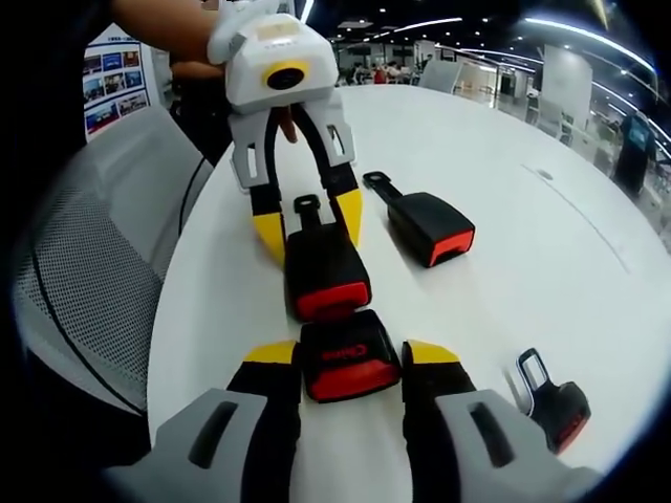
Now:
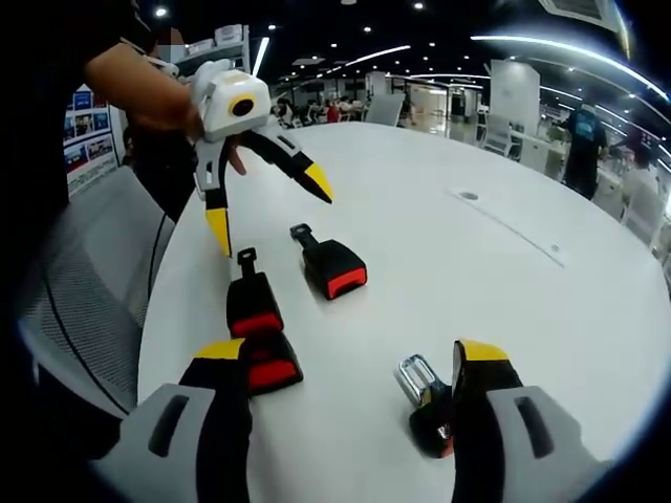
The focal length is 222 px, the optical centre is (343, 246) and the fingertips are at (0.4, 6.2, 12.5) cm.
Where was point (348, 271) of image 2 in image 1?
[455, 234]
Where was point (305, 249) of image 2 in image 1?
[392, 202]
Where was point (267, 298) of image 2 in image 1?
[348, 259]
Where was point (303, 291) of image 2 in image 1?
[390, 252]
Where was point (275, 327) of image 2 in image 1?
[359, 301]
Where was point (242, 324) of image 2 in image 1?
[310, 298]
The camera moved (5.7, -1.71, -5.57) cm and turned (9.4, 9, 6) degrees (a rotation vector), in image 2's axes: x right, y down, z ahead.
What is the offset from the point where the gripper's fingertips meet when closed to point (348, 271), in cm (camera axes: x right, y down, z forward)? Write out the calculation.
Match in image 1: (455, 234)
Lens distortion: too large to triangulate
Depth ≈ 22.1 cm
Right of the camera = (x - centre x) · depth / focal length = (348 - 343) · 22.1 / 222 = 0.5 cm
Down from the camera = (y - centre y) · depth / focal length = (271 - 246) · 22.1 / 222 = 2.5 cm
Offset = (right, down, depth) - fingertips = (0.5, 2.5, 22.1) - (0.4, 6.2, 12.5) = (0.1, -3.7, 9.6) cm
Would the fingertips close on that exact spot? no
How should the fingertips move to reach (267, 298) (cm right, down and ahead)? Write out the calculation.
Match in image 1: (348, 259)
Lens distortion: too large to triangulate
Depth ≈ 19.8 cm
Right of the camera ≈ -7.1 cm
Down from the camera ≈ 4.9 cm
Offset = (right, down, depth) - fingertips = (-7.1, 4.9, 19.8) - (0.4, 6.2, 12.5) = (-7.5, -1.3, 7.3) cm
Would the fingertips close on that exact spot? no
